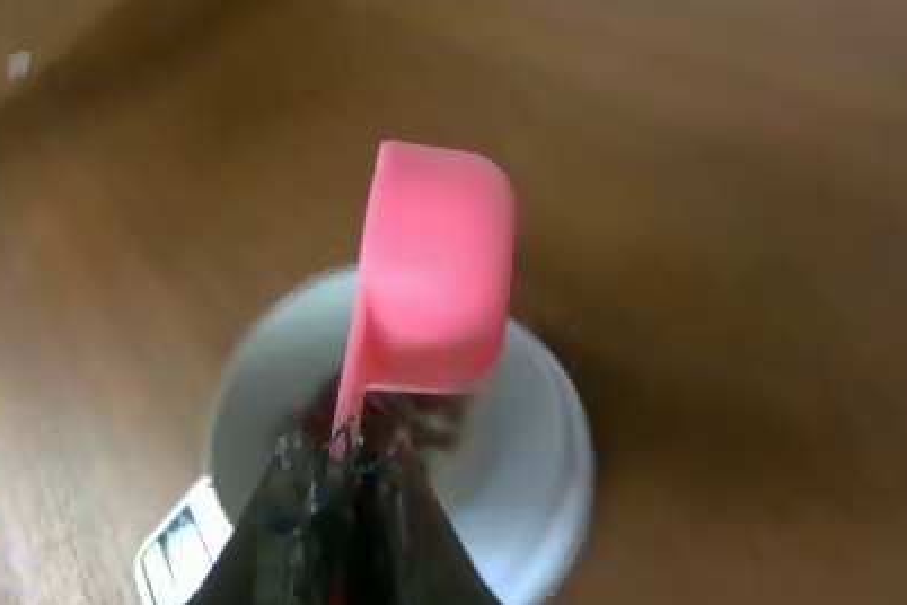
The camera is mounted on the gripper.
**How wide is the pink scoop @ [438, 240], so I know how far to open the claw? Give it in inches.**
It measures about 0.9 inches.

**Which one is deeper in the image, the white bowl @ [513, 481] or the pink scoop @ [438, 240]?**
That's the white bowl.

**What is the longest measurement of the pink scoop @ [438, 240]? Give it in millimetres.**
I'd guess 39 millimetres.

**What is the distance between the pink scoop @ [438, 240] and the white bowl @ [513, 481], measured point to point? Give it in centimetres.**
~19.7 centimetres

